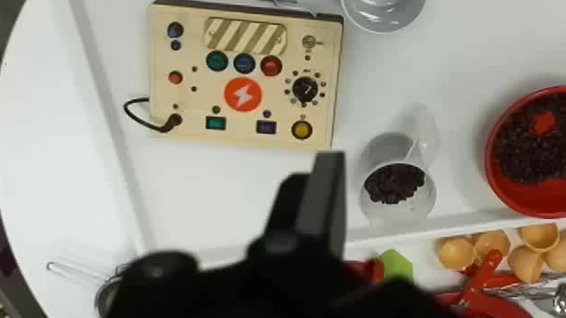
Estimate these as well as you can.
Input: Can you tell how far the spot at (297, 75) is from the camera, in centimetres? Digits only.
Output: 71.8
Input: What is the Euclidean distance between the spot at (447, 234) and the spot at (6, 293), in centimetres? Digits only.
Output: 66.2
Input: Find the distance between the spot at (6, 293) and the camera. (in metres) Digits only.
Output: 1.084
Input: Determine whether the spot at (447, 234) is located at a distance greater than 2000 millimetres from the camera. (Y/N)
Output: N
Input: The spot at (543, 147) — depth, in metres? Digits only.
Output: 0.738
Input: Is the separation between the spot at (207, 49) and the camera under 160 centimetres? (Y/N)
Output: Y
